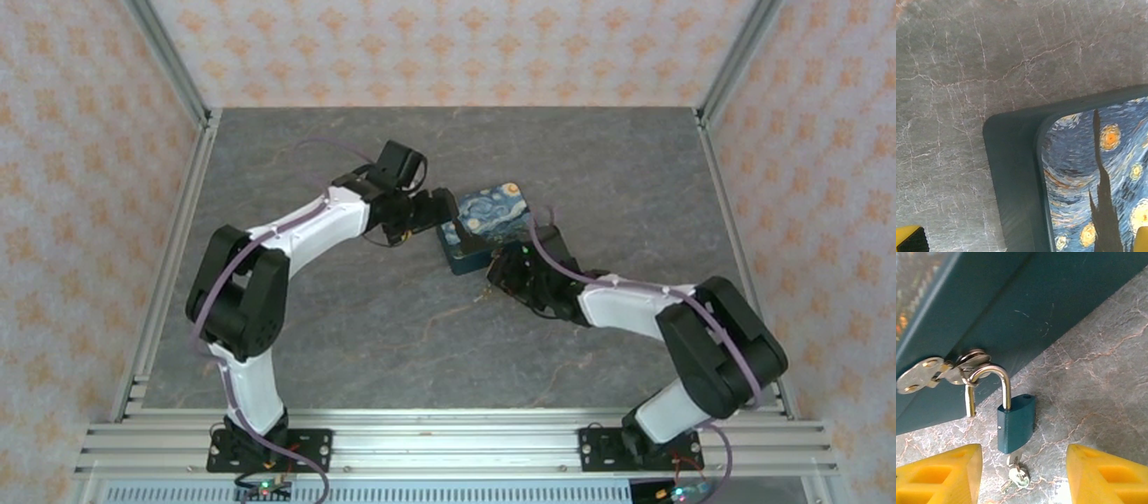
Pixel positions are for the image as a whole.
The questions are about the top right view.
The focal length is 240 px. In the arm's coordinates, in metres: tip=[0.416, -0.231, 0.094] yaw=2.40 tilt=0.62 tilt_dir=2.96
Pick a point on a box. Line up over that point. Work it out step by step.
Box: pixel (1141, 159)
Spot straight below the gripper: (969, 186)
Gap right in the image ≈ 0.068 m
Gap up in the image ≈ 0.023 m
Image right, in the arm's axes = (cos(yaw), sin(yaw)) = (cos(2.40), sin(2.40)) = (-0.737, 0.675)
Image up, in the arm's axes = (-sin(yaw), cos(yaw)) = (-0.675, -0.737)
Move = gap right * image right + gap up * image up = 0.068 * (-0.737, 0.675) + 0.023 * (-0.675, -0.737) = (-0.066, 0.029) m
New position = tip + move = (0.416, -0.231) + (-0.066, 0.029) = (0.350, -0.202) m
Length of the move = sqrt((-0.066)^2 + 0.029^2) = 0.072 m
Lined up before the move (within 0.02 m)? 0.072 >= 0.02, so no
